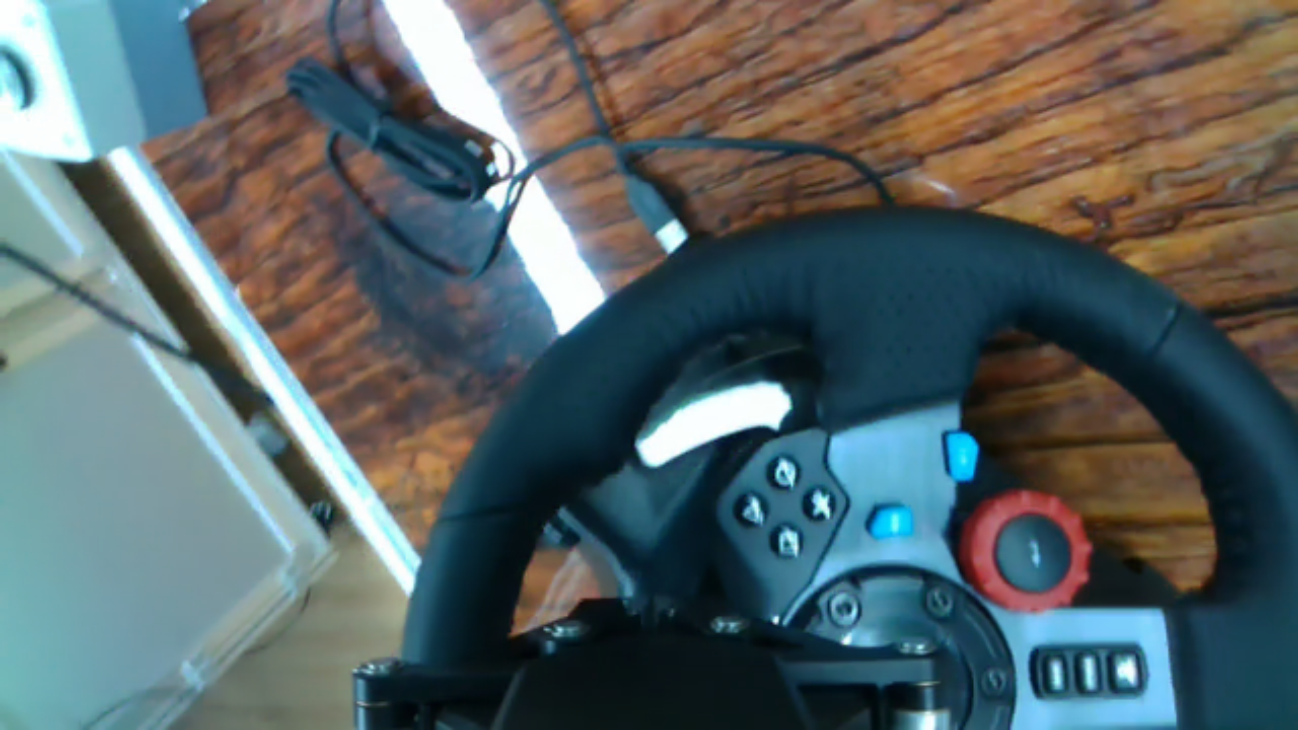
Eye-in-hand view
Is the red knob near (1025, 546) small enough across to fit between gripper fingers set to 0.02 m?

No

With respect to the picture, does the steering wheel near (895, 284) head down or up to reach the red knob near (1025, 546)?

down

Camera stays still; the red knob near (1025, 546) moves. Right or left to be horizontally centred?

left

Which way, right or left, should the steering wheel near (895, 284) be shifted to be centred horizontally in the image?

left

